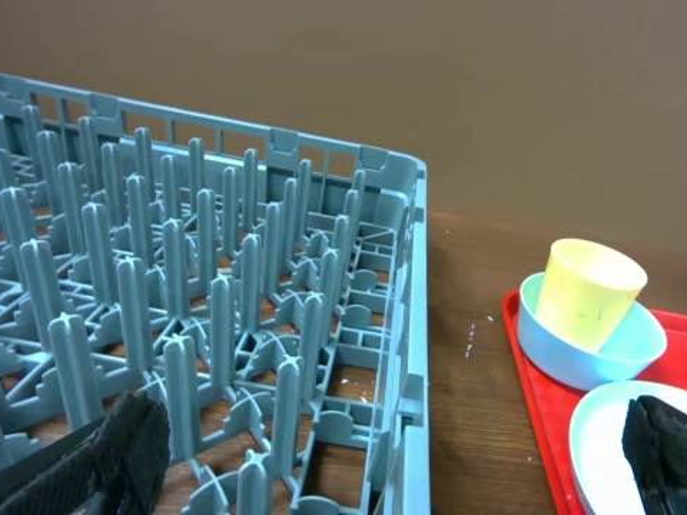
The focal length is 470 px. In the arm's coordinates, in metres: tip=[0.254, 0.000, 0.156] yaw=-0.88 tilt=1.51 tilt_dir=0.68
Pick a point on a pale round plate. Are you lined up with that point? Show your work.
Pale round plate: pixel (604, 479)
Going straight down, the gripper lands: below the image
Offset right in the image ≈ 0.161 m
Offset up in the image ≈ 0.115 m
Image right, in the arm's axes = (cos(yaw), sin(yaw)) = (cos(-0.88), sin(-0.88)) = (0.637, -0.771)
Image up, in the arm's axes = (-sin(yaw), cos(yaw)) = (0.771, 0.637)
Move = offset right · image right + offset up · image up = 0.161 · (0.637, -0.771) + 0.115 · (0.771, 0.637) = (0.191, -0.051) m
Goal = tip + move = (0.254, 0.000) + (0.191, -0.051) = (0.445, -0.051) m
Length of the move = √(0.191² + (-0.051)²) = 0.198 m
Lined up (within 0.02 m)? 0.198 ≥ 0.02, so no
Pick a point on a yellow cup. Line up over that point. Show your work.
Yellow cup: pixel (594, 281)
Going straight down, the gripper lands: below the image
Offset right in the image ≈ 0.164 m
Offset up in the image ≈ 0.225 m
Image right, in the arm's axes = (cos(yaw), sin(yaw)) = (cos(-0.88), sin(-0.88)) = (0.637, -0.771)
Image up, in the arm's axes = (-sin(yaw), cos(yaw)) = (0.771, 0.637)
Move = offset right · image right + offset up · image up = 0.164 · (0.637, -0.771) + 0.225 · (0.771, 0.637) = (0.278, 0.017) m
Goal = tip + move = (0.254, 0.000) + (0.278, 0.017) = (0.532, 0.017) m
Length of the move = √(0.278² + 0.017²) = 0.279 m
Lined up to begin with (within 0.02 m)? 0.279 ≥ 0.02, so no
